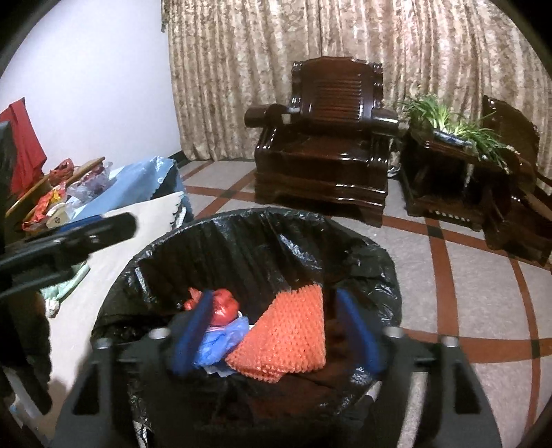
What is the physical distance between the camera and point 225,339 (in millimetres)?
253

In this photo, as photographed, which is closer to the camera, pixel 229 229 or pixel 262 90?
pixel 229 229

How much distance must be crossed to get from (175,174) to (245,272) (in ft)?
2.972

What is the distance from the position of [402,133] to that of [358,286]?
5.329 feet

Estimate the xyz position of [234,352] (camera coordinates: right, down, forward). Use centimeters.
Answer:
(-5.3, 15.1, 23.8)

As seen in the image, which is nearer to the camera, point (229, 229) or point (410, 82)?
point (229, 229)

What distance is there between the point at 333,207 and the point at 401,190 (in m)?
0.654

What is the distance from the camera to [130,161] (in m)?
1.751

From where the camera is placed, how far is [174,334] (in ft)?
0.274

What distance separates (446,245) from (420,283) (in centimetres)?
38.9

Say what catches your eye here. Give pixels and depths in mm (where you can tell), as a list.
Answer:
- blue bag (220,340): 252 mm
- black-lined trash bin (362,255): 226 mm
- dark wooden armchair (328,148): 1166 mm
- red plastic bag (224,306): 303 mm
- potted plant (455,127)

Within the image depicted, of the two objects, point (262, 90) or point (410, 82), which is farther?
point (262, 90)

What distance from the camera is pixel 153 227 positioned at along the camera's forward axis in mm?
397

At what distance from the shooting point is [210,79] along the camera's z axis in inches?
66.97

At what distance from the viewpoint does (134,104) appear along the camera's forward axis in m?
1.544

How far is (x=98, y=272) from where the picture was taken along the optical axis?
295 mm

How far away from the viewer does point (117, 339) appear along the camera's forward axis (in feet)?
0.535

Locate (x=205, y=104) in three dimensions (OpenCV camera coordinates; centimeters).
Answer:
(-77.8, -141.9, 190.7)
